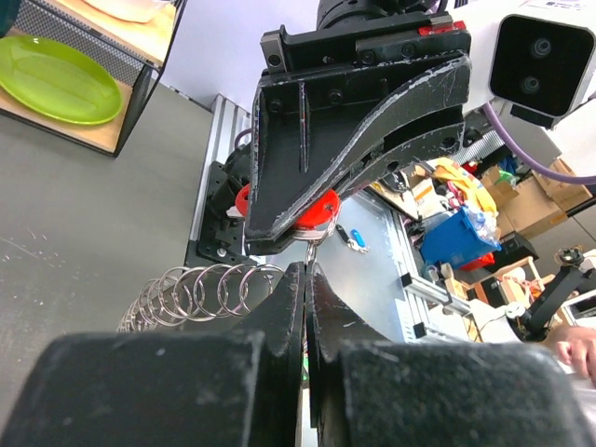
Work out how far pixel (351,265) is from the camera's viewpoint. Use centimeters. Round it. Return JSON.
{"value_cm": 74}
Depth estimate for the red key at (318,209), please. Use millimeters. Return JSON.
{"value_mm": 152}
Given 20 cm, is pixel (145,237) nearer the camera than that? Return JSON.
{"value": false}
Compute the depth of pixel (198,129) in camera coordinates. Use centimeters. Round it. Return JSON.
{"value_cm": 66}
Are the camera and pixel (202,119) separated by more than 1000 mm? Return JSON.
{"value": false}
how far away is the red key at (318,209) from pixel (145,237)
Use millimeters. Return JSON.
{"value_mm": 383}
